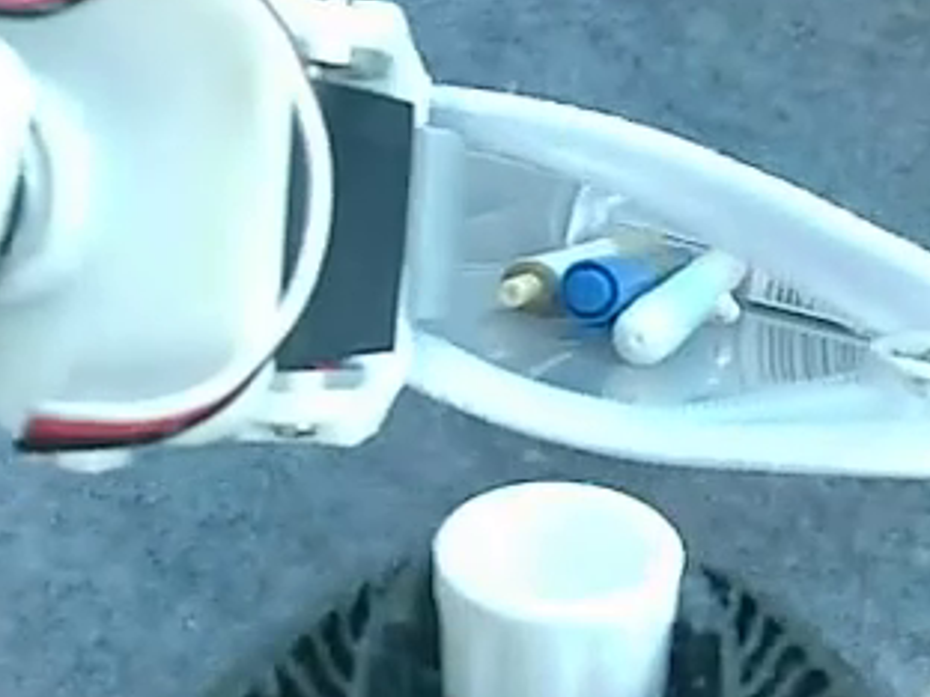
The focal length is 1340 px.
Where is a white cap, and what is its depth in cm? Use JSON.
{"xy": [588, 635], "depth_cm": 11.2}
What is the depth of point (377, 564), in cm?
36.8
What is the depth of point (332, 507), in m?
0.377
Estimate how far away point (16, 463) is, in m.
0.398
